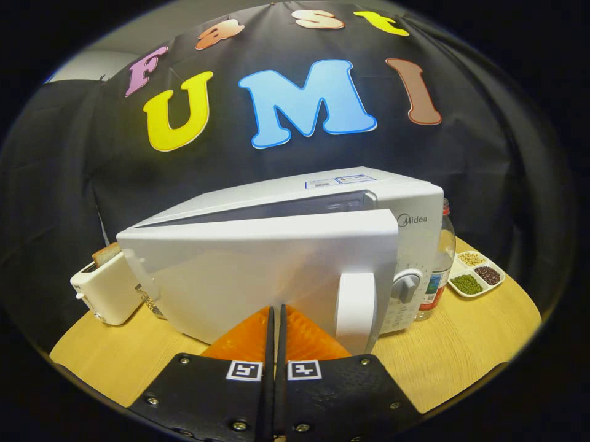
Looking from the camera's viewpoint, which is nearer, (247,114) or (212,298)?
(212,298)

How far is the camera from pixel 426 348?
0.18 metres

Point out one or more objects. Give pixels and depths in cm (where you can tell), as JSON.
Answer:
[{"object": "microwave door", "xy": [251, 276], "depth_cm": 13.4}, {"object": "wooden table", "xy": [454, 356]}]

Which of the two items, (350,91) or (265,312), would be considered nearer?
(265,312)

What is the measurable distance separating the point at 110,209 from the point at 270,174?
0.71 meters

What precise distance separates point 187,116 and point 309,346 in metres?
0.70

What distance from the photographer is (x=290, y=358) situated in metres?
0.07

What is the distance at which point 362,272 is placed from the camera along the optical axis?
115 mm

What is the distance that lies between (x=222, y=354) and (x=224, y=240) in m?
0.08

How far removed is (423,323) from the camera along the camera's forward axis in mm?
227

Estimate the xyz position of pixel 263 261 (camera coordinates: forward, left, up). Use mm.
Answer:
(126, 20, -30)

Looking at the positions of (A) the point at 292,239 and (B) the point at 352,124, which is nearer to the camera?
(A) the point at 292,239

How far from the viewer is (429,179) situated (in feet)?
1.57

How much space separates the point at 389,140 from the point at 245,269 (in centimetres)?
52.4

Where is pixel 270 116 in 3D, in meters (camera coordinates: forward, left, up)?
(0.479, 0.062, 0.329)

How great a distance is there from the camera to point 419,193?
0.14m

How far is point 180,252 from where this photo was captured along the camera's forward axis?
0.14m

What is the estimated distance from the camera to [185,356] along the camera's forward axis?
2.30 inches
